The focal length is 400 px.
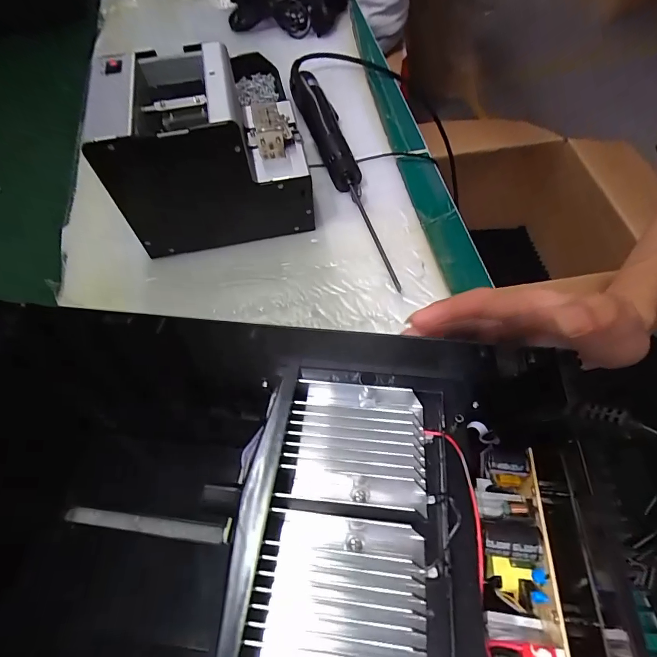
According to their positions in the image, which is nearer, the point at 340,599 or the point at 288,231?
the point at 340,599

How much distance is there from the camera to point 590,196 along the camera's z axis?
1.138 meters

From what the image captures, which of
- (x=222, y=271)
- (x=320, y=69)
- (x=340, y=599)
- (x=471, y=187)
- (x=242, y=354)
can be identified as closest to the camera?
(x=340, y=599)

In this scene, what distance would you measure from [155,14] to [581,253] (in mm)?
1247

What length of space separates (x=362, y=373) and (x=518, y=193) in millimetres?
1036

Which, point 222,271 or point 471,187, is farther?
point 471,187

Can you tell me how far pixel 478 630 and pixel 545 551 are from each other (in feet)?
0.162

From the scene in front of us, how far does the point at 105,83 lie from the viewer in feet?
1.137

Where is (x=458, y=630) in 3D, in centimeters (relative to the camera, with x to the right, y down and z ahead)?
(5.8, 13.4, 17.9)

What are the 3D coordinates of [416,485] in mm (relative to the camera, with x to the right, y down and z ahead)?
(47, 84, 216)

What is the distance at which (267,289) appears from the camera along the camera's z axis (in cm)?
41.1

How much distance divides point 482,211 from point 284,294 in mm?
898

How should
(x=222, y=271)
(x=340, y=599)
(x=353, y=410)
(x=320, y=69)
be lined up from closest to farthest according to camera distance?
(x=340, y=599), (x=353, y=410), (x=222, y=271), (x=320, y=69)

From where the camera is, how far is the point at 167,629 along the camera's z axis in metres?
0.257

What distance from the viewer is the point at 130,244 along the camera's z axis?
1.431 ft

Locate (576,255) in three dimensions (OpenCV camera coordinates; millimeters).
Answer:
(767, -227, 1246)

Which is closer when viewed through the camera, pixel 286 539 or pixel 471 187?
pixel 286 539

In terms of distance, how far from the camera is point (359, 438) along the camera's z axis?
0.777 feet

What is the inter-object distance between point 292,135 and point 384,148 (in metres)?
0.300

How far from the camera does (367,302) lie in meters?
0.397

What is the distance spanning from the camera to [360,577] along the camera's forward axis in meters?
0.196

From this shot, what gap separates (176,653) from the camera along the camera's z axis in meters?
0.243

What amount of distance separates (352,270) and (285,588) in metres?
0.293
